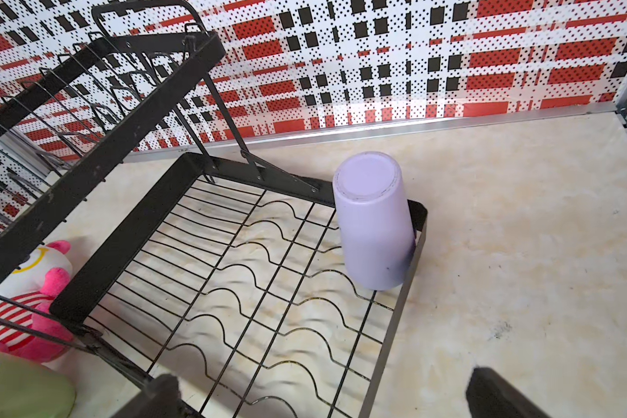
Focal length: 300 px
To give the pale green ceramic mug more sideways clearance from the lilac tumbler, which way should the pale green ceramic mug be slid in the image, right or left?
[a] left [b] right
Answer:
a
In a Cartesian frame with y pointing up over the image, would subtracting the y of the pale green ceramic mug from the y of the lilac tumbler give a positive or negative number?
[a] positive [b] negative
Answer:
a
If the lilac tumbler and the pale green ceramic mug swapped places, which way would the pale green ceramic mug have to move across the image, right or left?
[a] right [b] left
Answer:
a
Which side of the photo is the dish rack near (x=216, y=294) on, left or right?
[a] left [b] right
Answer:
a
